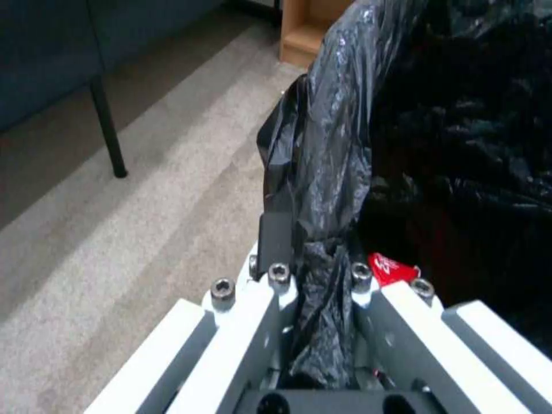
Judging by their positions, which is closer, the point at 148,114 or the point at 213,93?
the point at 148,114

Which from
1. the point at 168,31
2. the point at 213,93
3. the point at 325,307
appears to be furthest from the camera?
the point at 213,93

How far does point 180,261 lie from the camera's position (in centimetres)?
53.5

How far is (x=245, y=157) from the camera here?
0.733m

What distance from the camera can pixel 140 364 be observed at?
65 mm

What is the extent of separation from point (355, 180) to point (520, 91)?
5.10 inches

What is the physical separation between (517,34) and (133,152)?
0.737 m

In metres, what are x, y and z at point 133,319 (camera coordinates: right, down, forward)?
(-0.232, 0.140, 0.458)

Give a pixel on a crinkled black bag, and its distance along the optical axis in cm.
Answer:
[460, 144], 18.8 cm

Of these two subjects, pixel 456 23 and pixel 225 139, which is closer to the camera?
pixel 456 23

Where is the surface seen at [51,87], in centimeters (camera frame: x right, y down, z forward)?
(-36.4, -14.5, 45.4)

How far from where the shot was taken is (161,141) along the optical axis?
0.739 meters

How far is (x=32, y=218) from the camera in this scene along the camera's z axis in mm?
553

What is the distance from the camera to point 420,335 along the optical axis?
0.218 feet

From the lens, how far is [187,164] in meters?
0.697

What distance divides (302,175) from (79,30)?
1.739 ft

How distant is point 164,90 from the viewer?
2.908 feet

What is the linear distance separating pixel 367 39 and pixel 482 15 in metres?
0.077
